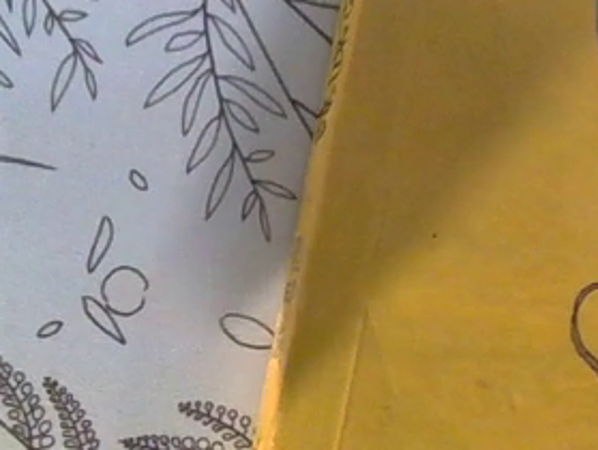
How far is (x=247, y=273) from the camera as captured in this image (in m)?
0.11

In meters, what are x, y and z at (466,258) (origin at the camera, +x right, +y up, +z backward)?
(0.021, -0.004, -0.102)

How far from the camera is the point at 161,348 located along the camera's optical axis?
109mm

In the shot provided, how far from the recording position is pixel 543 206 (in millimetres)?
104

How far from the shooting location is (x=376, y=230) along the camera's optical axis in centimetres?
10.0

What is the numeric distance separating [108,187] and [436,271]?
0.139 feet

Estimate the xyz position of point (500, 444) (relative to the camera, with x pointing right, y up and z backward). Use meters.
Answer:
(0.025, -0.027, -0.103)

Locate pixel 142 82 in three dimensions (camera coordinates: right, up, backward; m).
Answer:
(-0.020, 0.018, -0.109)

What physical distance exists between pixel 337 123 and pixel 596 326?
4.3 cm

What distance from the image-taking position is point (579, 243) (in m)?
0.10

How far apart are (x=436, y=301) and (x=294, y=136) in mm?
29

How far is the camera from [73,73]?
0.11 meters

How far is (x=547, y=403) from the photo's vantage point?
0.10 meters

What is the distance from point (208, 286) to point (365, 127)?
0.097ft

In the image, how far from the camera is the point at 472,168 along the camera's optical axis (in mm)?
102

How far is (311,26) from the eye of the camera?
0.11 m

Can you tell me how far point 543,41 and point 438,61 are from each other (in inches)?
0.57

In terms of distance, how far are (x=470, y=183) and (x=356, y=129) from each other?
16 millimetres
